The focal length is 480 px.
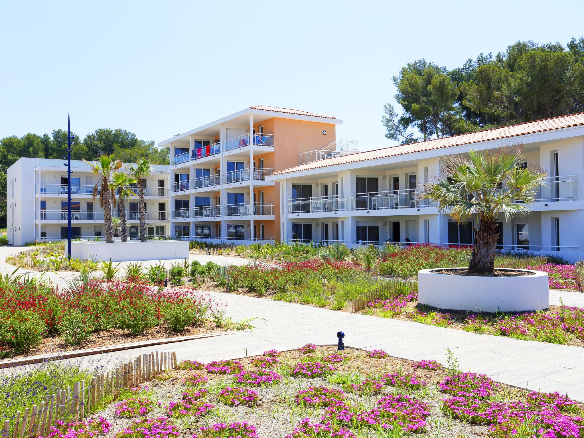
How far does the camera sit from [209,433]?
4.69m

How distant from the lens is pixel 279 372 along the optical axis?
21.9 ft

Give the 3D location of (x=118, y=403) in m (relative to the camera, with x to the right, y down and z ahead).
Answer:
(-2.00, 2.13, 5.52)

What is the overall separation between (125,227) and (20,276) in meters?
20.1

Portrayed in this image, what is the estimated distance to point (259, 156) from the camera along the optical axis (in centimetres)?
4266

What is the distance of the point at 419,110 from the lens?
43.4m

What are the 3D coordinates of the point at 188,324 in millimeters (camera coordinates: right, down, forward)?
(-2081, 2121, 9609)

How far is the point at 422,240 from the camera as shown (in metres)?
27.6

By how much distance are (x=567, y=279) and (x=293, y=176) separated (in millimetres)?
22192

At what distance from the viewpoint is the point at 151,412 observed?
209 inches

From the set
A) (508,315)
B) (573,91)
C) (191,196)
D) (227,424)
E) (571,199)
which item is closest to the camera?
(227,424)

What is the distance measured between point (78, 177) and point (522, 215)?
1865 inches

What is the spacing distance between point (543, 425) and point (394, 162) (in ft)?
81.2

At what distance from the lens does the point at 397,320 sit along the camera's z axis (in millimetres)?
10344

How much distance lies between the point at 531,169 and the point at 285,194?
25.5 m

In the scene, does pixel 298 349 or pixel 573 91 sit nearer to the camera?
pixel 298 349

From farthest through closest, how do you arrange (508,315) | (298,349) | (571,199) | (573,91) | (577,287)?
(573,91) > (571,199) > (577,287) > (508,315) > (298,349)

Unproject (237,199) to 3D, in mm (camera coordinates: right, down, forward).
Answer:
(-5025, -1762, 43812)

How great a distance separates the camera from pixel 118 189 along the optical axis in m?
38.7

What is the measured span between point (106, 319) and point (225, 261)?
56.6 ft

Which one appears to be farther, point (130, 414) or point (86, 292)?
point (86, 292)

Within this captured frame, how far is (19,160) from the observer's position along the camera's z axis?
54312 millimetres

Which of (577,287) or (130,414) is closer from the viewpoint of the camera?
(130,414)
